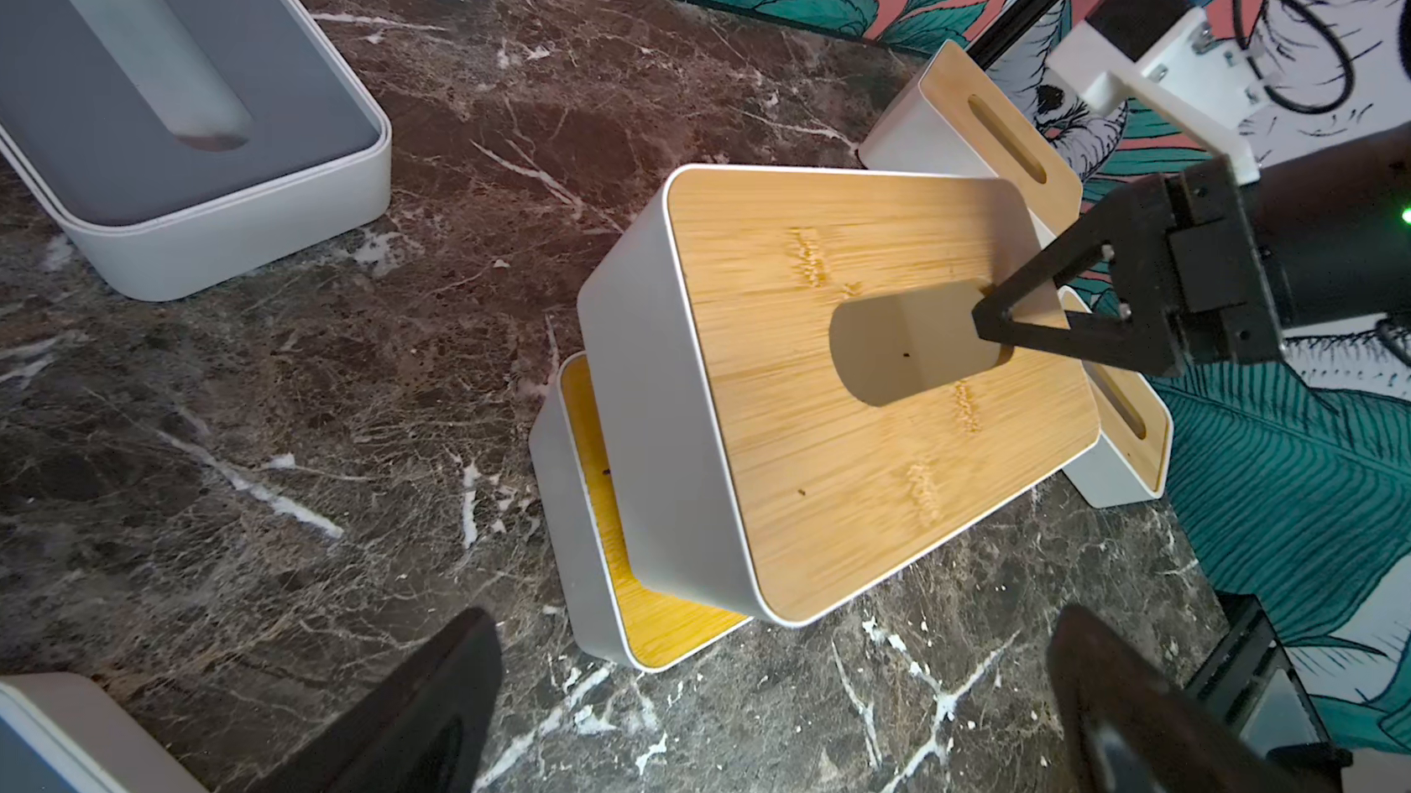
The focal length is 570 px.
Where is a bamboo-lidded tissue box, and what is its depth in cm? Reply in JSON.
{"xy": [818, 423], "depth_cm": 17.6}
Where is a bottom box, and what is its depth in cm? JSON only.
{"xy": [634, 626], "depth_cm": 22.0}
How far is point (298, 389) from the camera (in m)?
0.274
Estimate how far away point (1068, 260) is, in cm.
22.4
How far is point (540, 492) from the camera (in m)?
0.304
